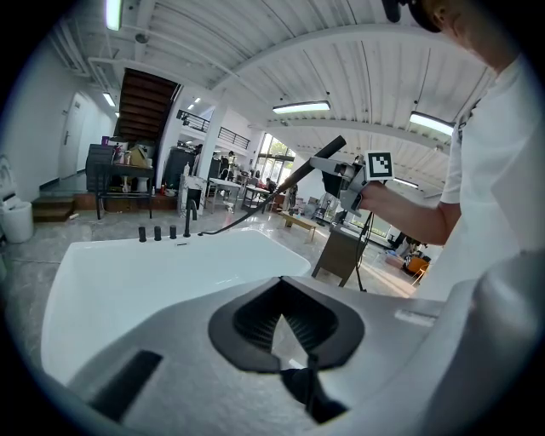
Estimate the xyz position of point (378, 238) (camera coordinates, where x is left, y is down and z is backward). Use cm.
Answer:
(-454.9, 100.4, -479.4)

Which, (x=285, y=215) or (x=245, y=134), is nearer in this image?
(x=285, y=215)

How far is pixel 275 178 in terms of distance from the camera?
5405mm

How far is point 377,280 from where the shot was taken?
2090 millimetres

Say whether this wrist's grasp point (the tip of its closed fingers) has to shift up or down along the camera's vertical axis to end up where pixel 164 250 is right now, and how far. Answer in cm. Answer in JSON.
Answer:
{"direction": "down", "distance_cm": 17.0}

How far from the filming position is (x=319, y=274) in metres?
1.86

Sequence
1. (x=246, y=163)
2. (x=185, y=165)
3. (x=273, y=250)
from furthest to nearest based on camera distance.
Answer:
(x=246, y=163)
(x=185, y=165)
(x=273, y=250)

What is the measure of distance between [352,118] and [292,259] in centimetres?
298.2

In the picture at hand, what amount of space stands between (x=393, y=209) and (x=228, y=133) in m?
7.97

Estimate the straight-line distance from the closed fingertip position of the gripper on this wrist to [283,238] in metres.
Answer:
2.86

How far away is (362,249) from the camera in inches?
54.92

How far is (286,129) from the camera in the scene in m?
3.64

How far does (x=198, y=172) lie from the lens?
2.59m

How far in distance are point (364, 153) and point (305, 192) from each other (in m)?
2.68

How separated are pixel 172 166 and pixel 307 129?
3.62 metres

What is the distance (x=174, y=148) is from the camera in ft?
7.14

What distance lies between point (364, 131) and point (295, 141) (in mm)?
2933

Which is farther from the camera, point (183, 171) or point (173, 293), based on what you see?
point (183, 171)

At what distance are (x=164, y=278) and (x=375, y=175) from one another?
117.1 cm

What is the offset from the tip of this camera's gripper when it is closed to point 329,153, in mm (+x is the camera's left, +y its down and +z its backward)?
(-122, -207, -174)

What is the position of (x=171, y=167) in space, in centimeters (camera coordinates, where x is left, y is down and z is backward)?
(227.4, -107.0, -225.6)

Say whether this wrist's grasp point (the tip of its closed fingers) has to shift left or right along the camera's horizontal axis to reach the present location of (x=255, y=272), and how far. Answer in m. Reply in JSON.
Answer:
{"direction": "left", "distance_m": 0.201}

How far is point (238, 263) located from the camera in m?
1.19

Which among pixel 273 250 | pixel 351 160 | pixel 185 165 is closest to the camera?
pixel 273 250

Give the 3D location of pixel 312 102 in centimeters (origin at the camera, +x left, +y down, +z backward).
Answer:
(-62.1, -191.7, -170.4)

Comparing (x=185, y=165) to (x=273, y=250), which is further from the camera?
(x=185, y=165)

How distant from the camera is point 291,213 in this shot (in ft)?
11.07
